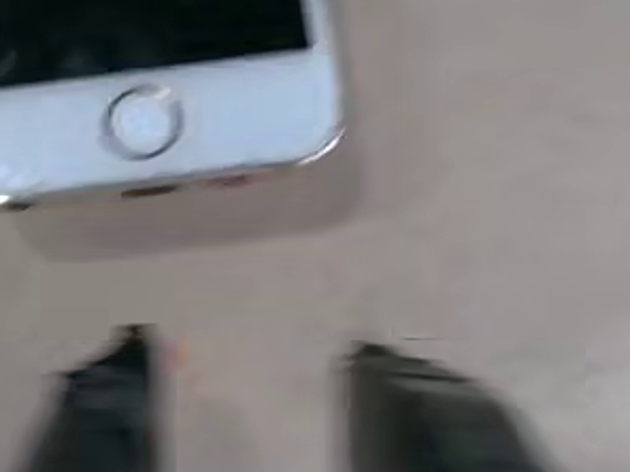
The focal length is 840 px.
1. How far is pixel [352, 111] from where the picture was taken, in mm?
~134 millimetres
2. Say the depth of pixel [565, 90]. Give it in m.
~0.139 metres
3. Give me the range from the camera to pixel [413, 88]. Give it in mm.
~136 millimetres
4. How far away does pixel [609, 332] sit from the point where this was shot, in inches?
~5.3 inches
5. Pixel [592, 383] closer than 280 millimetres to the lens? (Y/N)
Y
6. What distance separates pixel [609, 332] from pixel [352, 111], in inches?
~2.0 inches
